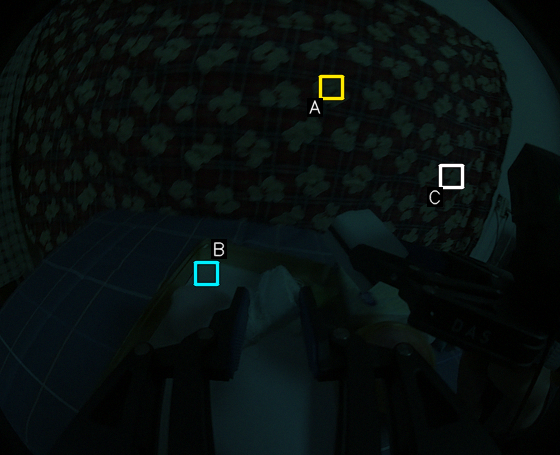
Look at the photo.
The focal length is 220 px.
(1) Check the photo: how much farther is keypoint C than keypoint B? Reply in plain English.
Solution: The camera's distance to keypoint C is greater than its distance to keypoint B by 0.157 m.
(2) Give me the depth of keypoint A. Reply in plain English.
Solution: The depth at keypoint A is 0.339 m.
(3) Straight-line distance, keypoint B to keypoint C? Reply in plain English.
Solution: The vector from keypoint B to keypoint C has a length of 0.690 m.
